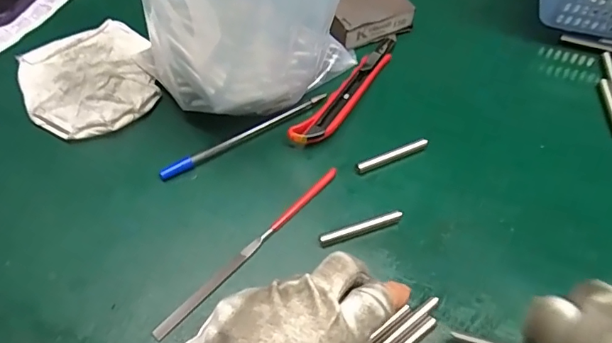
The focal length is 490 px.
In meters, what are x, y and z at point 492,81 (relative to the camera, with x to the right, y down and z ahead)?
(0.164, -0.079, 0.427)

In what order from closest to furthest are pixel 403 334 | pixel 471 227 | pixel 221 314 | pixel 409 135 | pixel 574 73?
pixel 221 314, pixel 403 334, pixel 471 227, pixel 409 135, pixel 574 73

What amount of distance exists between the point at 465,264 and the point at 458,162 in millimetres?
84

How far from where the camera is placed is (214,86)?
33.0cm

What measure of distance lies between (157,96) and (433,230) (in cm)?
23.6

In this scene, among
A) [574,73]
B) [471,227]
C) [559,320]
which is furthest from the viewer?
[574,73]

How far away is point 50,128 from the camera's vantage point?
37.0cm

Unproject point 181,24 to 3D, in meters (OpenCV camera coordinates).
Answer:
(-0.079, -0.093, 0.306)

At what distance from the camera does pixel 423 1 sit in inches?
19.52

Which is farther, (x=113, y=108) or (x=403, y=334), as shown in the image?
(x=113, y=108)

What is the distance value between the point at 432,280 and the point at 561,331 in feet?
0.375

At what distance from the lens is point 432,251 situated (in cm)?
32.1

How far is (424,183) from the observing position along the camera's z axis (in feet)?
1.158

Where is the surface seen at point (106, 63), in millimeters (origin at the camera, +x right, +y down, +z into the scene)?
(-169, -92, 411)

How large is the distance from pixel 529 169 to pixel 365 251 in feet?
0.477

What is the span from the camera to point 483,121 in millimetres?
395

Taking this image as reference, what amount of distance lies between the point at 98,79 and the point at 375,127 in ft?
0.737

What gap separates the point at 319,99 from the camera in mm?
390

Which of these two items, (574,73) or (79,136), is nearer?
(79,136)

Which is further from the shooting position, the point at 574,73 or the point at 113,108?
the point at 574,73

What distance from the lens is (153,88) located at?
0.386 meters

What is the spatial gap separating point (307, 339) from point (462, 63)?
31.4 cm

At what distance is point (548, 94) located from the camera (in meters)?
0.411
